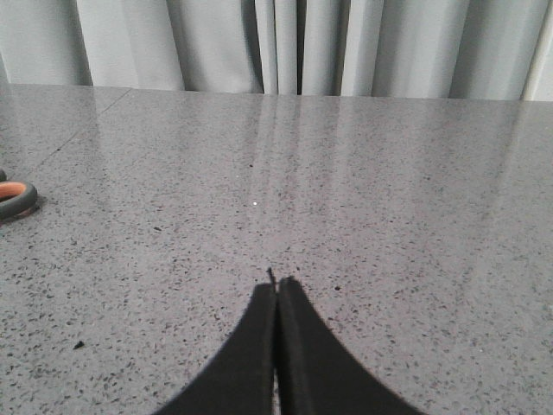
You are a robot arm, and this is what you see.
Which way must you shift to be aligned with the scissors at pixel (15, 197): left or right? left
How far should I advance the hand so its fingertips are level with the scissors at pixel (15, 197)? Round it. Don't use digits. seventeen centimetres
